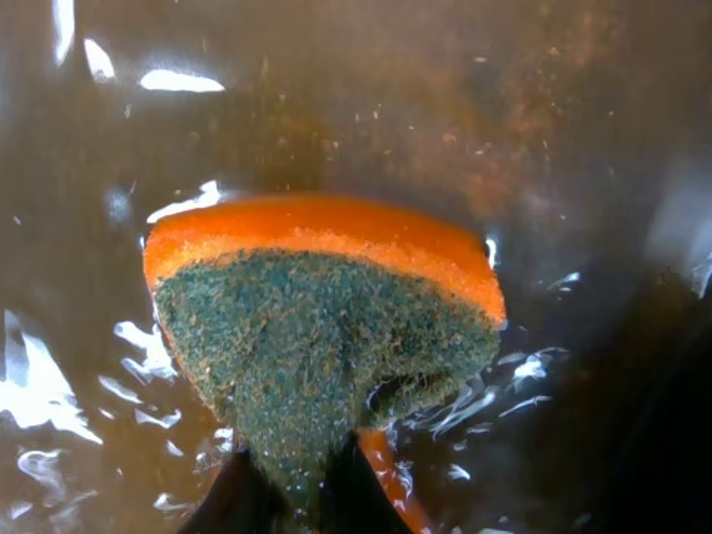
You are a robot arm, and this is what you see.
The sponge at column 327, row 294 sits 4 cm from the gripper's fingertips.
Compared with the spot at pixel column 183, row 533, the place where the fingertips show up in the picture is higher.
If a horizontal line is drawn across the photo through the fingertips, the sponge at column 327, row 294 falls above it.
